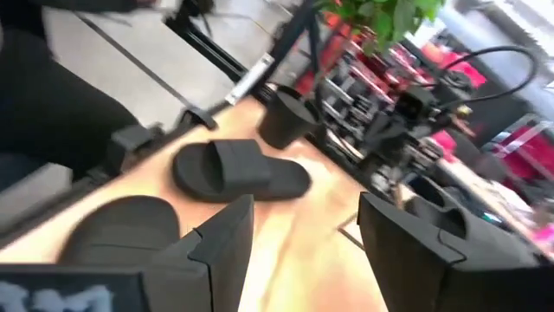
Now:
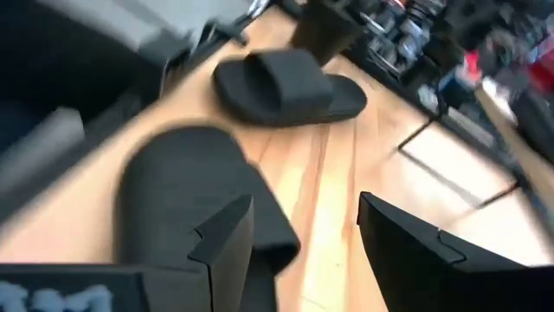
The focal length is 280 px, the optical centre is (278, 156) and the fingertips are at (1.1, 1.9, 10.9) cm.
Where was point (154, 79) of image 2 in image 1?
[119, 158]
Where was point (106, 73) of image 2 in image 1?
[85, 150]
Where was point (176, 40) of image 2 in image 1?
[144, 131]
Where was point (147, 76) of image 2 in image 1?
[114, 155]
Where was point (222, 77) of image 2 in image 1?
[178, 159]
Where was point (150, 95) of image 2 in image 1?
[114, 171]
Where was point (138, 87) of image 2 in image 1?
[108, 163]
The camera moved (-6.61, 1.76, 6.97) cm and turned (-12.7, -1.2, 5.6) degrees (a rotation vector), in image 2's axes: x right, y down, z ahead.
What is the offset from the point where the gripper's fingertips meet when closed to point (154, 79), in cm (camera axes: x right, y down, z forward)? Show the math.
Match in image 1: (119, 158)
Lens distortion: small
Corrected for the turn = (119, 158) rotated by (12.7, 1.2, -5.6) degrees = (122, 111)
Parallax in x = 122 - 154 = -32 px
Pixels from centre = 122 - 278 = -156 px
Depth = (focal length * move right - pixels from centre * move ahead) / parallax = (280 * (-6.61) - (-156) * 6.97) / (-32) = (-1850.8 - (-1087.32)) / (-32) = -763.48 / (-32) = 23.9 cm
Right of the camera = (x - centre x) * depth / focal length = (154 - 278) * 23.9 / 280 = -10.6 cm
Down from the camera = (y - centre y) * depth / focal length = (79 - 156) * 23.9 / 280 = -6.6 cm
Offset = (right, down, depth) - fingertips = (-10.6, -6.6, 23.9) - (1.1, 1.9, 10.9) = (-11.7, -8.5, 13.0) cm
Would the fingertips close on that exact spot? no
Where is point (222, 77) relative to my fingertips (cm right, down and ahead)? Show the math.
Match in image 1: (178, 159)
Lens distortion: small
Corrected for the turn = (178, 159) rotated by (12.7, 1.2, -5.6) degrees = (181, 106)
Parallax in x = 181 - 222 = -41 px
Pixels from centre = 181 - 278 = -97 px
Depth = (focal length * move right - pixels from centre * move ahead) / parallax = (280 * (-6.61) - (-97) * 6.97) / (-41) = (-1850.8 - (-676.09)) / (-41) = -1174.71 / (-41) = 28.7 cm
Right of the camera = (x - centre x) * depth / focal length = (222 - 278) * 28.7 / 280 = -5.7 cm
Down from the camera = (y - centre y) * depth / focal length = (77 - 156) * 28.7 / 280 = -8.1 cm
Offset = (right, down, depth) - fingertips = (-5.7, -8.1, 28.7) - (1.1, 1.9, 10.9) = (-6.8, -10.0, 17.8) cm
Would the fingertips close on that exact spot? no
